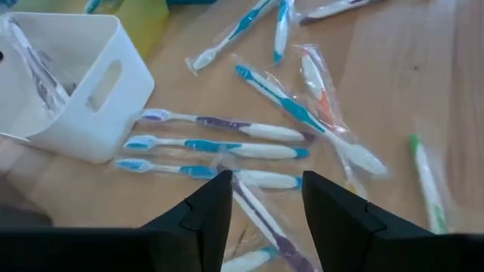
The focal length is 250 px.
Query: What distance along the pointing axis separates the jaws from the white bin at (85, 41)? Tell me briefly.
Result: 20.7 cm in the pointing direction.
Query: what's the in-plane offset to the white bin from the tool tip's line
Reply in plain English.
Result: 19.6 cm left and 6.6 cm up to line up with the white bin.
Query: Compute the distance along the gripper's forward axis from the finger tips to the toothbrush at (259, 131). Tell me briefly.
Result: Around 12.4 cm forward.
